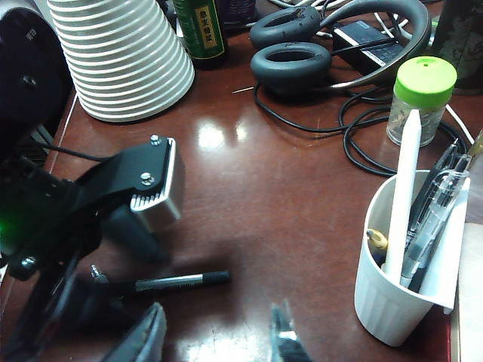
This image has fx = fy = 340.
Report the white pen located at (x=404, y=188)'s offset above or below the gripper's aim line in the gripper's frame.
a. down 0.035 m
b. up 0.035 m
a
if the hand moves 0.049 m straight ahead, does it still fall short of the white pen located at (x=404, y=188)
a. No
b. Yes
b
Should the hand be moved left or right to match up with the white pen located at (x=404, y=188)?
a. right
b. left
a
